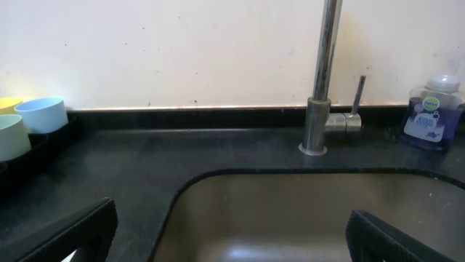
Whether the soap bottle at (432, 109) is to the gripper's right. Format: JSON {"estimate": true}
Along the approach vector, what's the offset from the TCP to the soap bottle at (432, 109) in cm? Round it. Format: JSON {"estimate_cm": 29}
